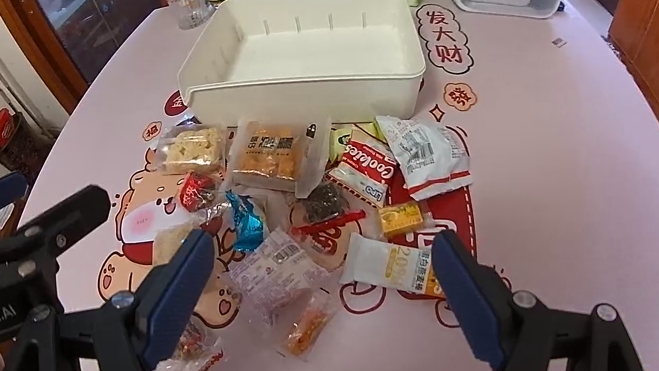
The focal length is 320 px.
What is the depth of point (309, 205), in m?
0.33
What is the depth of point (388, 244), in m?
0.29
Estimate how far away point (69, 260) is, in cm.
33.2
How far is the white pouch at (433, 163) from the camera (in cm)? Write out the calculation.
Real span ~ 8.7 cm
Edge pixels: (412, 117), (447, 191)
Apparent span = sqrt((447 - 412)**2 + (191 - 117)**2) = 82 px
Depth = focal length * real span / apparent span = 320 * 8.7 / 82 = 34.0 cm
